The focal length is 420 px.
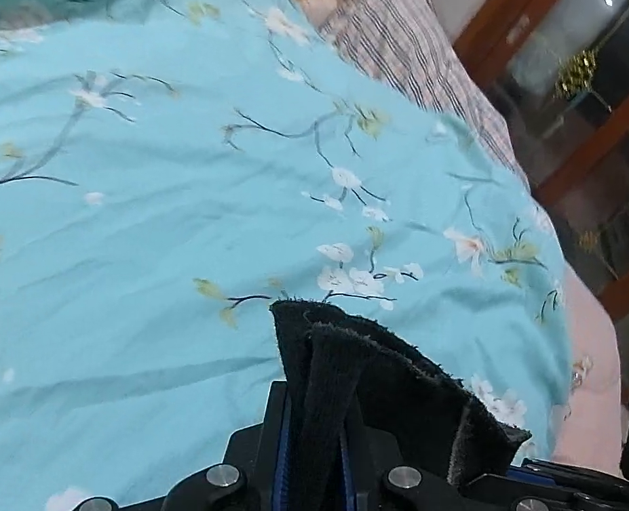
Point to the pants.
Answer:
(376, 369)

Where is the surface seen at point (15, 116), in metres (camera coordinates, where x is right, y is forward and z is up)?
(-0.217, 0.237, 0.106)

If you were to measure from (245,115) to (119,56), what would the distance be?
0.440ft

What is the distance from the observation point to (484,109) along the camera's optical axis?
1.35m

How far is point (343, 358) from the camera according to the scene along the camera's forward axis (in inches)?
4.00

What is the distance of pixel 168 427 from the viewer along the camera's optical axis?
185 mm

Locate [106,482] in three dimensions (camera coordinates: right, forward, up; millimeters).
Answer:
(-97, 156, -103)

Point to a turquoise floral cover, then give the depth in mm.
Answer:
[83,159], 248 mm

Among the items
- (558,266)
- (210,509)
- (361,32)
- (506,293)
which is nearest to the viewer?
(210,509)

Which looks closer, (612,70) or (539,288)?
(539,288)

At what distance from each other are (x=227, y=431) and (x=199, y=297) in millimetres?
79

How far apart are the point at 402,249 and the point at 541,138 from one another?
6.158 ft

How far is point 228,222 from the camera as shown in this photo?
0.28 metres

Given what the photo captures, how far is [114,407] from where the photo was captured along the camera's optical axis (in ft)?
0.59

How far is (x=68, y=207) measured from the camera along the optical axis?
0.23 metres

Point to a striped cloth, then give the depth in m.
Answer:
(403, 29), 1.209 m

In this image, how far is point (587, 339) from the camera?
1162mm

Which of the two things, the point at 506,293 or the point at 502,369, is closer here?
the point at 502,369

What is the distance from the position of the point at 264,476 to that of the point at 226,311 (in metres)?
0.17

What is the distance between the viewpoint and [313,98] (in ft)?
1.43
